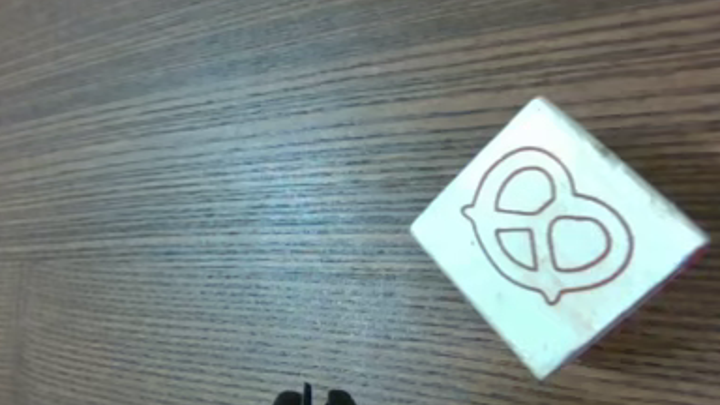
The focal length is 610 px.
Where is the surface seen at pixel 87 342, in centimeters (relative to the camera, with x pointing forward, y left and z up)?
(17.7, 8.2, -4.2)

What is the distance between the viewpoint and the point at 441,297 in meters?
0.128

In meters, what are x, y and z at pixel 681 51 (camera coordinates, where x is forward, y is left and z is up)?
(0.115, -0.059, 0.028)

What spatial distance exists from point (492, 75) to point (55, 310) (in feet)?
0.490

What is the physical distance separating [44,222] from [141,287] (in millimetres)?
52

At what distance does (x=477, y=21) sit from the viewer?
0.434ft

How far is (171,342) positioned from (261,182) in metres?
0.051

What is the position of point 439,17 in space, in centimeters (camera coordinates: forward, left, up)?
(13.6, -1.7, 4.1)

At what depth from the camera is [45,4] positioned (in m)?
0.209

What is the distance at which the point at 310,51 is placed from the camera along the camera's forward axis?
0.151m

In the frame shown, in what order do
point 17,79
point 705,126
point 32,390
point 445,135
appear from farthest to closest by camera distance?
point 17,79, point 32,390, point 445,135, point 705,126

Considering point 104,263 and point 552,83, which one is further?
point 104,263

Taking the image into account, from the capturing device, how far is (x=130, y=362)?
168mm

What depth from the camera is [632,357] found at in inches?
4.37

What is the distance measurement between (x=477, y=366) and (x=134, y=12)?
5.77 inches

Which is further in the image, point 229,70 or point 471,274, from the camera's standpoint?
point 229,70

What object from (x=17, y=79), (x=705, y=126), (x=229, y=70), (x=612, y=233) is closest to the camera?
(x=612, y=233)

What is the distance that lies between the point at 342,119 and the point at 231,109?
0.035m

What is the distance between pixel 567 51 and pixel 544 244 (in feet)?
0.170

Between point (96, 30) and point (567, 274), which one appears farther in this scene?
point (96, 30)

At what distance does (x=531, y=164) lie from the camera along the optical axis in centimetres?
9.2

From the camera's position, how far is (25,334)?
0.629 ft

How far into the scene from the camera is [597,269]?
0.282ft
